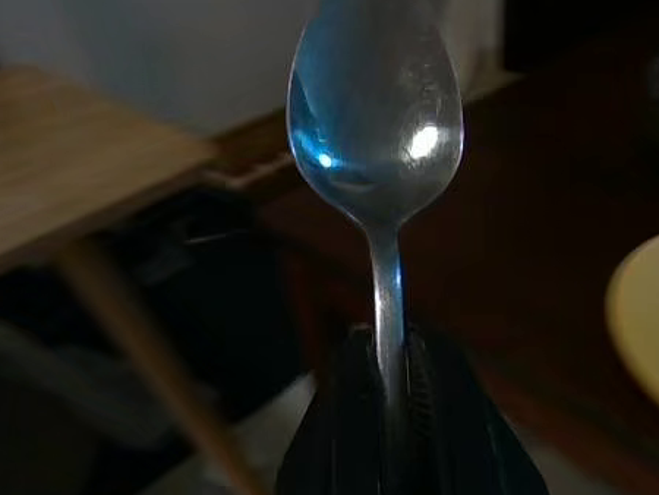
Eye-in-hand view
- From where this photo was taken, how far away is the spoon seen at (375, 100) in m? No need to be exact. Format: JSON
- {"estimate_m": 0.13}
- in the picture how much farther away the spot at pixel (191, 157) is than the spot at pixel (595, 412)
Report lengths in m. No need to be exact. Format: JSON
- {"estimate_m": 0.27}
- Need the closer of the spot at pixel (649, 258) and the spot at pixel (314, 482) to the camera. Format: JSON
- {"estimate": "spot at pixel (314, 482)"}
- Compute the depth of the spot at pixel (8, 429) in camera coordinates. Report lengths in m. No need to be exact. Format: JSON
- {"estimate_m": 0.83}
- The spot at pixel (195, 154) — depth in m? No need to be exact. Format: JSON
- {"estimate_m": 0.57}
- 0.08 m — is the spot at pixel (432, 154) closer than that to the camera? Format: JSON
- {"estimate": false}
